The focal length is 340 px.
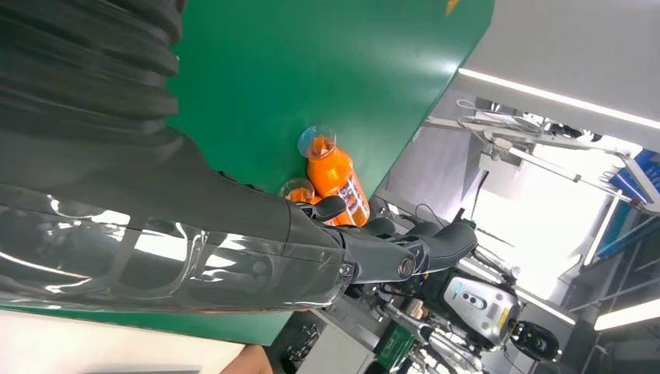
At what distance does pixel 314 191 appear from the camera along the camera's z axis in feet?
1.920

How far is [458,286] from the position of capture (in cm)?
174.9

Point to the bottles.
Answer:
(335, 175)
